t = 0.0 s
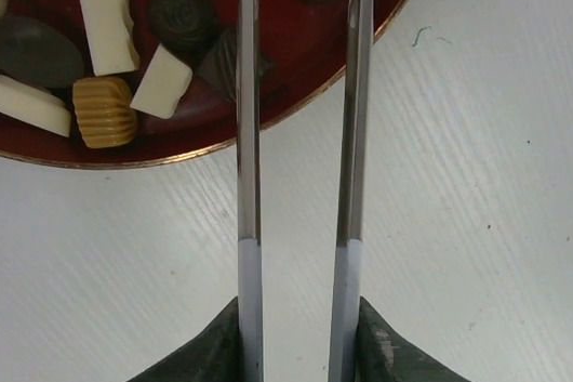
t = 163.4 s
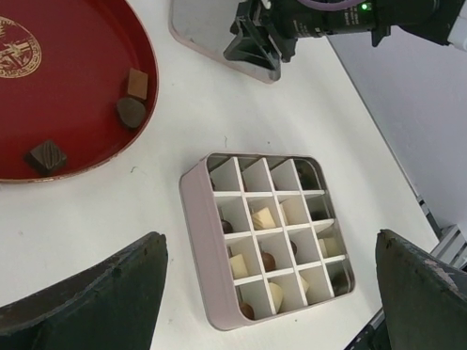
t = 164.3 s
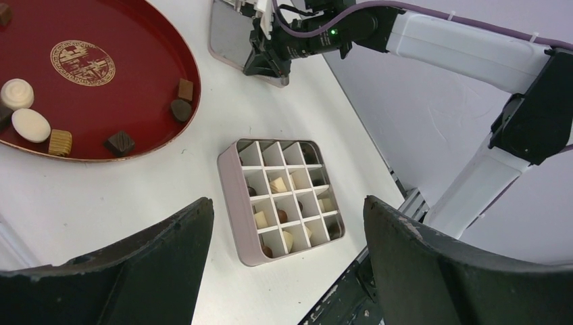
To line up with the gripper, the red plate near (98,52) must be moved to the right in this image.
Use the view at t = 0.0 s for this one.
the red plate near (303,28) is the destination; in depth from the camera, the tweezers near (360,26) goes farther
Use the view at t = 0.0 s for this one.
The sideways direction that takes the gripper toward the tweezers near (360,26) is right.
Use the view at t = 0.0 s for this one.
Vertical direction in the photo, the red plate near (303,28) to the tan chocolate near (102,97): down.
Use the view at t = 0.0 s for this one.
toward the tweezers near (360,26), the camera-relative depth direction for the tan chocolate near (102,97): closer
